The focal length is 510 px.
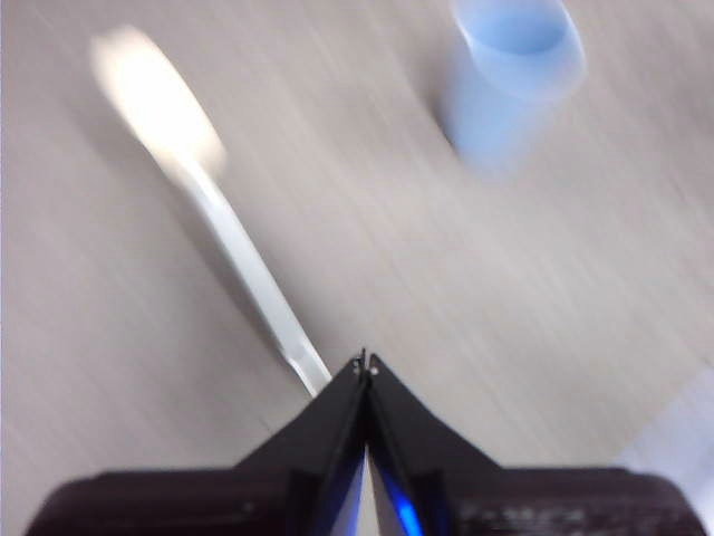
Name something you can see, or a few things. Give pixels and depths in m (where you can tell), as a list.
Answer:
- brush (240,262): 0.378 m
- cup (513,78)

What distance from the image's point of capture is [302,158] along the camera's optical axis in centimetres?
42.6

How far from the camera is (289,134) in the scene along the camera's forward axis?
43.6 centimetres

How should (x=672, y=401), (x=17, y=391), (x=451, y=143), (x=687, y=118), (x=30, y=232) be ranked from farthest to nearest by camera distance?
(x=687, y=118) > (x=451, y=143) > (x=30, y=232) > (x=672, y=401) > (x=17, y=391)

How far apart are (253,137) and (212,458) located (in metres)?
0.26

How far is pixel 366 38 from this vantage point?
0.49 metres

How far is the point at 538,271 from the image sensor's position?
1.289 ft

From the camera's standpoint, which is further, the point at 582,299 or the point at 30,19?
the point at 30,19

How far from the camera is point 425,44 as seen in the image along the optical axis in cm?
49.5

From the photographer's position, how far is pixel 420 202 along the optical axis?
41.4 cm

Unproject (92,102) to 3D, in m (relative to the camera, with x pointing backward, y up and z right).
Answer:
(-0.434, 0.142, -0.233)

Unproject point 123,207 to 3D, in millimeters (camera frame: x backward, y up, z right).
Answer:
(-393, 48, -187)

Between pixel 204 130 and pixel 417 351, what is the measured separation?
0.841 ft

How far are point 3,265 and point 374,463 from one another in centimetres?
36.9

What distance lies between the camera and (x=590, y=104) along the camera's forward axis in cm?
47.4

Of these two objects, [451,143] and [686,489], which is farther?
[451,143]

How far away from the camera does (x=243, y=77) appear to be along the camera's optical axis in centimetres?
45.9

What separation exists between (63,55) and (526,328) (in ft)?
1.51
